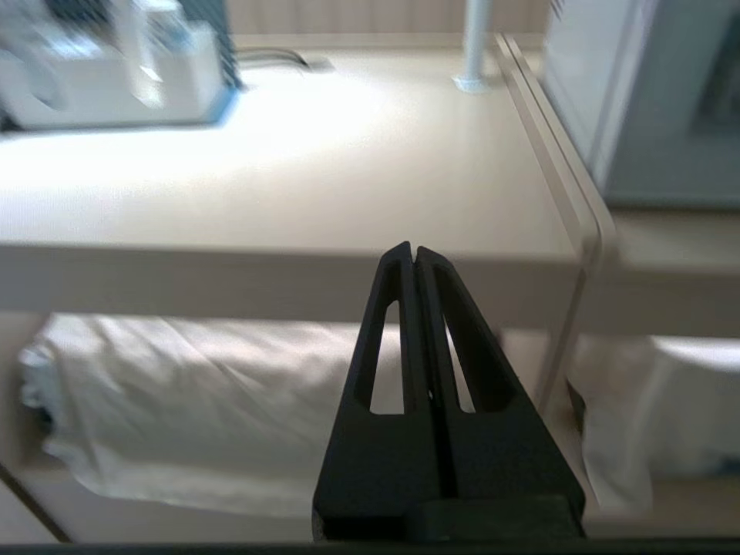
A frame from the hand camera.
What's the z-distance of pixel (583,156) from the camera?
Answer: approx. 555 millimeters
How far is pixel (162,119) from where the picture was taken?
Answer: approx. 716 millimeters
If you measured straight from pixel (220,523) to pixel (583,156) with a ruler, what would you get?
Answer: approx. 801 millimeters
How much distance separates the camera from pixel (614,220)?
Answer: approx. 503 millimeters
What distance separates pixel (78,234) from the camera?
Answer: approx. 504 millimeters
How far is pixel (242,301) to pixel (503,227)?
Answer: approx. 272 millimeters
